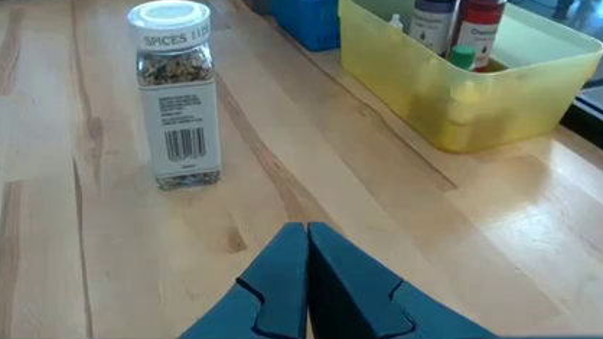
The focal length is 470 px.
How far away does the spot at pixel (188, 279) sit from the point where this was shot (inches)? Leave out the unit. 9.5
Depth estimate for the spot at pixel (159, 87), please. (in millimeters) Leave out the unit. 250
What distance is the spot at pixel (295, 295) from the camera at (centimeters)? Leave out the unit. 7.1
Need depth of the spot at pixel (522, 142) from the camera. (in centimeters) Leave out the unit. 36.0
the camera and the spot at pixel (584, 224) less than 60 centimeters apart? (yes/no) yes
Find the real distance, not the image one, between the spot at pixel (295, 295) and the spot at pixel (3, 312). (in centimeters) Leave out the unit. 21.3
